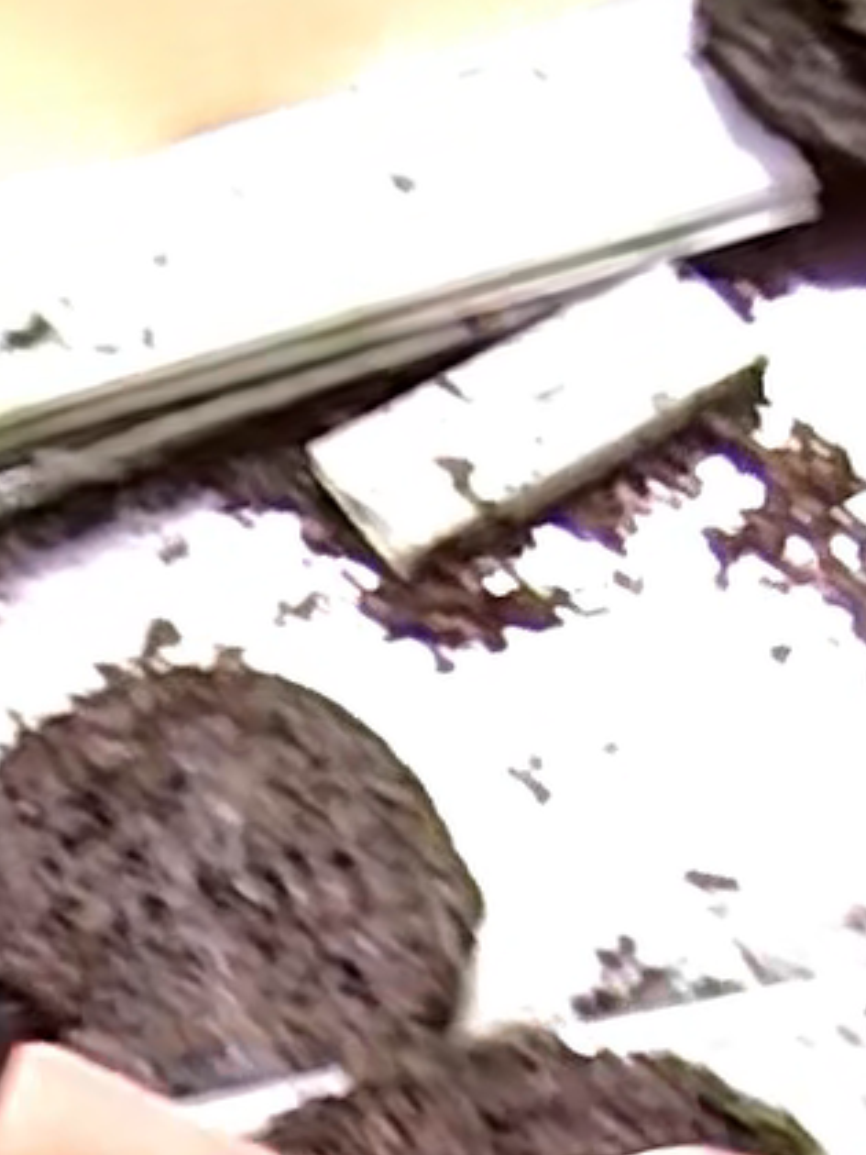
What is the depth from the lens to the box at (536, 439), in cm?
85.5
